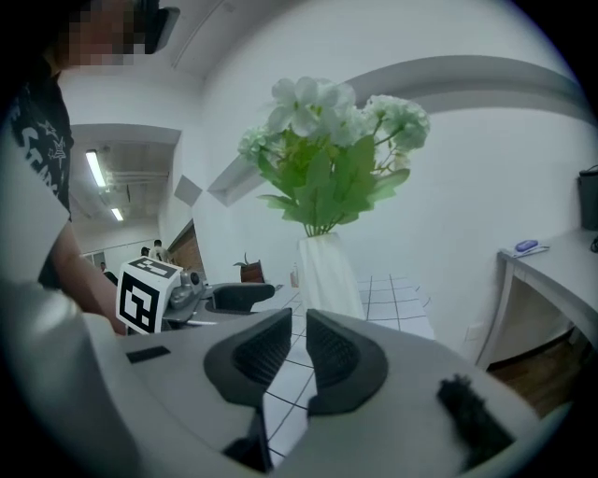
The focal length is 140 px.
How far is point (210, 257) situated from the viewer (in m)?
1.033

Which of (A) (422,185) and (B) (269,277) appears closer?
(A) (422,185)

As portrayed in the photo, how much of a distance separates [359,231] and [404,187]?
25.4 cm

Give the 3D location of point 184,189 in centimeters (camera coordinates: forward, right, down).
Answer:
(96.0, -97.6, -41.4)

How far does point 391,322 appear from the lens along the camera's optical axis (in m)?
0.236

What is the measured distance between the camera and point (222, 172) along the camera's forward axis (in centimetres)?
80.8

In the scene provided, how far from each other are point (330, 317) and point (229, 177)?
3.578 feet

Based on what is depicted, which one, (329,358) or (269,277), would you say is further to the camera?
(269,277)

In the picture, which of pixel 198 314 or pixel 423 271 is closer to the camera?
pixel 198 314

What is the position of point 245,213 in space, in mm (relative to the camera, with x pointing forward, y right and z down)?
(973, -397, -178)

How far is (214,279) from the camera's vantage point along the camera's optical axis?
107.9cm

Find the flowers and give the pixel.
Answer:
(327, 141)

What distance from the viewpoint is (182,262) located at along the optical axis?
99.27 inches

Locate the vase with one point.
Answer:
(327, 275)

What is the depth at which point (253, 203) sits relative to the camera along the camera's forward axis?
35.62 inches

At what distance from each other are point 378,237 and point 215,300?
57.7 centimetres

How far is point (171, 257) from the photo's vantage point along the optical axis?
131.47 inches

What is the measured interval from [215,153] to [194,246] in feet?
5.169

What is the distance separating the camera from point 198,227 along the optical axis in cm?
111.8
